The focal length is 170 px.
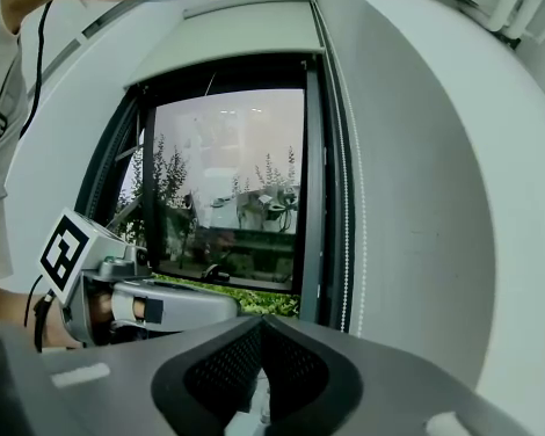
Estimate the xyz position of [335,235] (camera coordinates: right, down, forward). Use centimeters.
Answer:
(10.7, 2.9, 28.7)

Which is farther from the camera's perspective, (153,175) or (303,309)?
(153,175)

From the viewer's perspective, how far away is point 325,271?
0.314 meters

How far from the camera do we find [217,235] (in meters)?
0.616

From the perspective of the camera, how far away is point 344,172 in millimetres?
313

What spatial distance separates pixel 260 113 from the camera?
1.850ft

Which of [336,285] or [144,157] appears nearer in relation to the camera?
[336,285]

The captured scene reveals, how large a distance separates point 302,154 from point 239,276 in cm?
48.9

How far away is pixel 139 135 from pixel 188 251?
50.2 cm

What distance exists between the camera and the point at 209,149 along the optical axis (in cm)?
58.5

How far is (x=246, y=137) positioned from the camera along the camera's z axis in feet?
1.887

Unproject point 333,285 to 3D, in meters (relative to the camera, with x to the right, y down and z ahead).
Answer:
(0.100, 0.110, 0.266)

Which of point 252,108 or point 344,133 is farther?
point 252,108

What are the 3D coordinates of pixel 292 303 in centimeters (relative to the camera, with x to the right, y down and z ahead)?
(9.4, 38.4, 73.5)

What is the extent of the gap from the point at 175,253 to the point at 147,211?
199mm

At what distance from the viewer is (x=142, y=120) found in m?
0.554

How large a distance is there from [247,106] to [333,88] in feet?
1.025

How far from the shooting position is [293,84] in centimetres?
53.1

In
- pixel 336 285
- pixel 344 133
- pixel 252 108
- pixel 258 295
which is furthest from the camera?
pixel 258 295

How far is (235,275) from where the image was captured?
630 millimetres

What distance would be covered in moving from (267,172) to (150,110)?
0.552 metres

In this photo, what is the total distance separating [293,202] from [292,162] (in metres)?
0.132

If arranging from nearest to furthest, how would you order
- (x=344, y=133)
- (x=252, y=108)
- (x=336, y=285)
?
(x=336, y=285)
(x=344, y=133)
(x=252, y=108)
